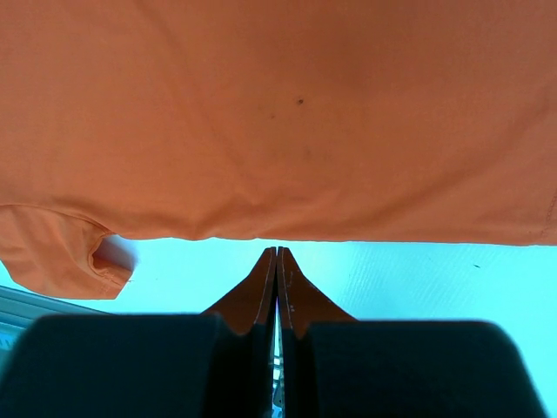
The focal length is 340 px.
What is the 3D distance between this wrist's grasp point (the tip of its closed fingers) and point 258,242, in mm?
148

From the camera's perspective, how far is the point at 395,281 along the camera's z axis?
0.296 metres

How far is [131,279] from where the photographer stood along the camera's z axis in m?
0.348

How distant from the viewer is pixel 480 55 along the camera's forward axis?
0.643 ft

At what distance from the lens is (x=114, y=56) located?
0.752 ft

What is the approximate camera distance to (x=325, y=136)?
23.7cm

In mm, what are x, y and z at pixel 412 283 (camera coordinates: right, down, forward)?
(116, 61, 294)

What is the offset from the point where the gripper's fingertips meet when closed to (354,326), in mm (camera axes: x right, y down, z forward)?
(9, -7, -117)

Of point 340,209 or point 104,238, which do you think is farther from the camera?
point 104,238

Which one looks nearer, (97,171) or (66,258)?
(97,171)

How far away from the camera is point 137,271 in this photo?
1.115 feet

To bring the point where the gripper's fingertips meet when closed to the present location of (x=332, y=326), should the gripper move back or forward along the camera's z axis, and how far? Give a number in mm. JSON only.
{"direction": "back", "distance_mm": 117}

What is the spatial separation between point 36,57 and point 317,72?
19.7 centimetres

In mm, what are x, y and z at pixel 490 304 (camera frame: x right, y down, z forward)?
(184, 79, 293)

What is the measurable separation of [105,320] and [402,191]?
0.243 meters

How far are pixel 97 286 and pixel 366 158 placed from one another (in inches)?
11.54

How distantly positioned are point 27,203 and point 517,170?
396 millimetres

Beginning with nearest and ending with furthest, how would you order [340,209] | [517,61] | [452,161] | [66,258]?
[517,61] < [452,161] < [340,209] < [66,258]

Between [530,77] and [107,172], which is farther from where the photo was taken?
[107,172]

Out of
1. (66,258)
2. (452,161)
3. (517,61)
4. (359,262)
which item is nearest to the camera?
(517,61)

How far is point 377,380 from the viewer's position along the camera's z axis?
29 mm

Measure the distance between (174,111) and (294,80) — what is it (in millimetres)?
90

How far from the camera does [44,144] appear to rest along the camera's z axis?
27.2 centimetres

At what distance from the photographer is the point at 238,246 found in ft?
0.991

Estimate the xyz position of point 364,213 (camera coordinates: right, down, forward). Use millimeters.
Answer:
(65, 0, 263)

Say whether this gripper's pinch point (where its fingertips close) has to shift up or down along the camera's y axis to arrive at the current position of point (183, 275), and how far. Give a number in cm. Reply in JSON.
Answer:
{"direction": "down", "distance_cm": 4.3}

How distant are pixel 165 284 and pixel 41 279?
138mm
